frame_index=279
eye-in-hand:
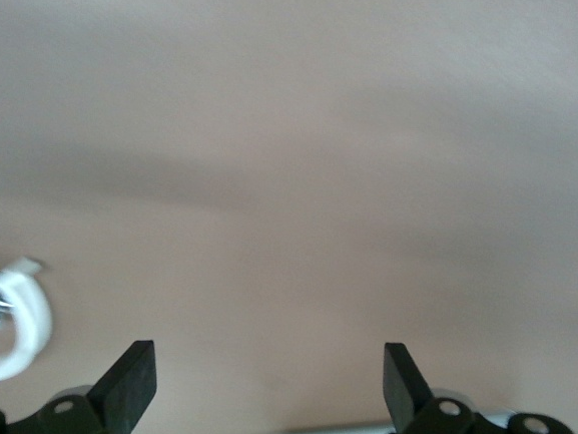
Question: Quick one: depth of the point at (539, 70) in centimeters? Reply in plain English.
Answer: Around 28.6 cm.

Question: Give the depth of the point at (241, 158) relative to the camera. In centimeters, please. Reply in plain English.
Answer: Close to 32.0 cm.

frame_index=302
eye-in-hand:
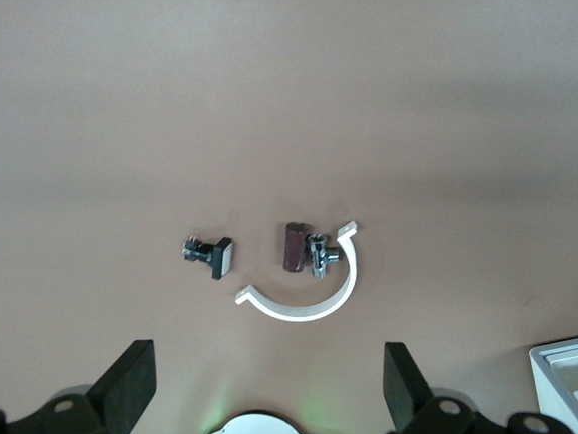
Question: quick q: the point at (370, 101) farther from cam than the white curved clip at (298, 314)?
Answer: no

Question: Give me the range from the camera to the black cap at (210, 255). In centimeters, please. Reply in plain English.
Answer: Close to 51.7 cm.

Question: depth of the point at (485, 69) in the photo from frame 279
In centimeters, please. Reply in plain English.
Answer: Depth: 28.7 cm.

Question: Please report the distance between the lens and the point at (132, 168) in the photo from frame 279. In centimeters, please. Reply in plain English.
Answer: 32.5 cm.

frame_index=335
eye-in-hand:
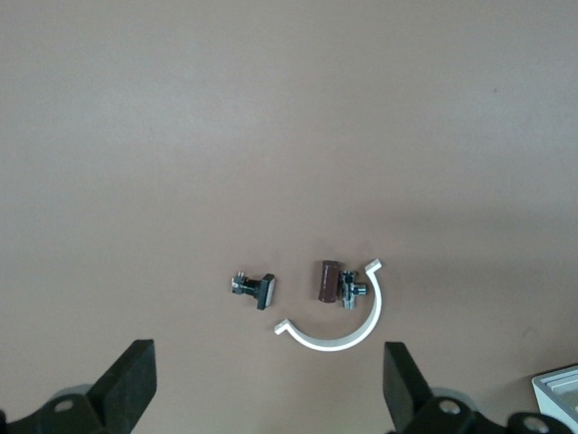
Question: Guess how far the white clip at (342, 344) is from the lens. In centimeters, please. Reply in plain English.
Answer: I'd estimate 62.0 cm.

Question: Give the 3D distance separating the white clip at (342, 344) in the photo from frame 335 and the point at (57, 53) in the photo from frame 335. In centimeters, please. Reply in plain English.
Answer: Estimated: 62.6 cm.

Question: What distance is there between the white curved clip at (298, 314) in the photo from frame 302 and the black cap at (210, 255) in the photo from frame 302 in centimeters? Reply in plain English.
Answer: The distance is about 15.1 cm.

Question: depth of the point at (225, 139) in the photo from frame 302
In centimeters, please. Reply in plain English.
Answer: 47.8 cm, roughly.

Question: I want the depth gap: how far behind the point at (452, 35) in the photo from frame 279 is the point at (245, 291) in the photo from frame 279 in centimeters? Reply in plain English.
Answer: It's 9.5 cm deeper.

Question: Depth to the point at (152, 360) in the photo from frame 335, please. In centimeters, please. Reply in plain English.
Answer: The point at (152, 360) in the photo from frame 335 sits about 15.7 cm away.

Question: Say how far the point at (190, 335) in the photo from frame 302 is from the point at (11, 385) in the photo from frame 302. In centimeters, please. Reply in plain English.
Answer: I'd say 36.5 cm.

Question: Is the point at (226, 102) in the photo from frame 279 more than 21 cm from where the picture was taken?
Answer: yes

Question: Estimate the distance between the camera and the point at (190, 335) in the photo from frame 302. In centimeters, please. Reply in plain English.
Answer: Roughly 60.6 cm from the viewpoint.

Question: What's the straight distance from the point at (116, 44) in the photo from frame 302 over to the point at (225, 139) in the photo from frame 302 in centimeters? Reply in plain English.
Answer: Roughly 16.2 cm in a straight line.

